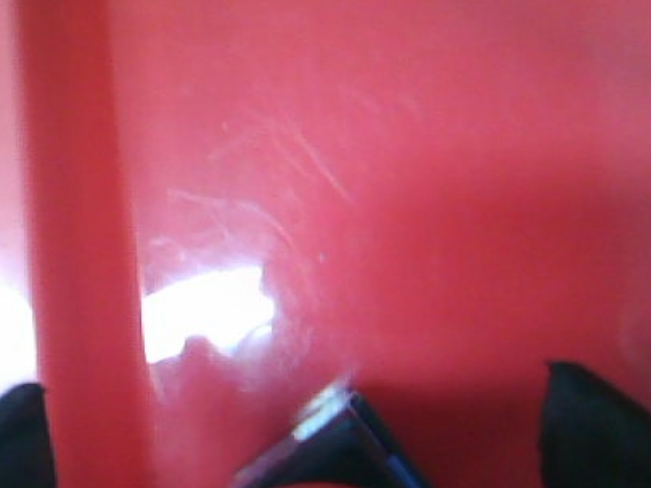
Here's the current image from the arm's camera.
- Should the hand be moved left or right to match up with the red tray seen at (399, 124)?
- right
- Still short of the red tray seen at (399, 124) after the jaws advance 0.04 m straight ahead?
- yes
